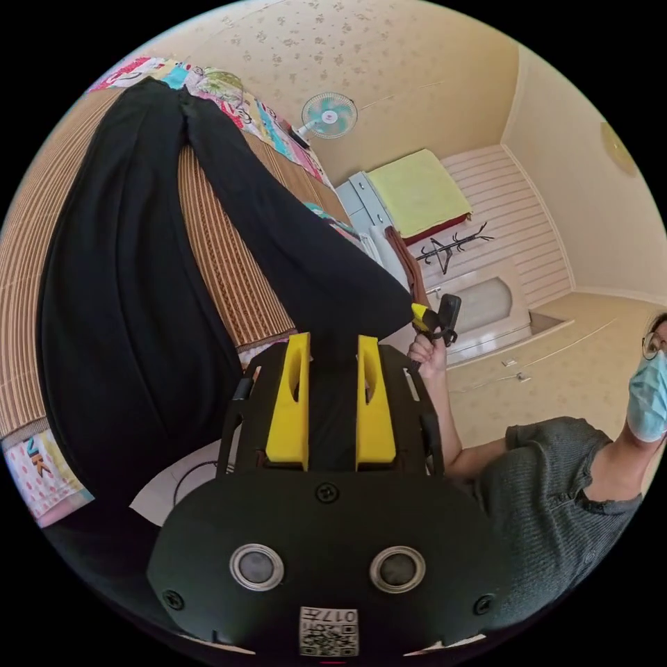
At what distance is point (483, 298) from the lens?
2.080 metres

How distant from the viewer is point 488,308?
81.56 inches

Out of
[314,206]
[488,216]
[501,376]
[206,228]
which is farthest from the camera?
[488,216]

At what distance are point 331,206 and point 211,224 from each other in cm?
85.5

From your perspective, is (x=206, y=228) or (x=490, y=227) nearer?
(x=206, y=228)

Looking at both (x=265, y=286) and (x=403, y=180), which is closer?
(x=265, y=286)

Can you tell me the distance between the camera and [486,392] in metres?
1.046

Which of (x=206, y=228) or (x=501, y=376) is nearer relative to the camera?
(x=206, y=228)

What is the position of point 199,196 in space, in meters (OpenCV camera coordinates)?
(-0.268, -0.281, 0.260)

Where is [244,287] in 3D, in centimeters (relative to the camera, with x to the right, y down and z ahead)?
(-16.5, -9.5, 31.9)

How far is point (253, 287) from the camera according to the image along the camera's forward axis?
0.338 meters

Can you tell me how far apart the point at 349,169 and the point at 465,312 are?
7.490 feet

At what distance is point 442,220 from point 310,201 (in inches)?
75.47

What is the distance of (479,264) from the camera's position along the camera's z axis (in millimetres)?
2004

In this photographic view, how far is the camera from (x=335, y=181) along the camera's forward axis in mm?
1940

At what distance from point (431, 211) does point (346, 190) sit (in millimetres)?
1060

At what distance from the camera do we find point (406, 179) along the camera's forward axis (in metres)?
1.814

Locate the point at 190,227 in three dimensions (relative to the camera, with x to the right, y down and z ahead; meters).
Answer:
(-0.247, -0.191, 0.240)

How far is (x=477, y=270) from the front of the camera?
203.5 cm

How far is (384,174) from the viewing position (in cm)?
187.6

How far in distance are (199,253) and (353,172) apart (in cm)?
254.0

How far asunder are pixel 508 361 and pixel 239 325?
175.1 cm

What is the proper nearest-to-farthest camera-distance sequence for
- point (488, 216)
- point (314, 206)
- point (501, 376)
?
point (314, 206), point (501, 376), point (488, 216)
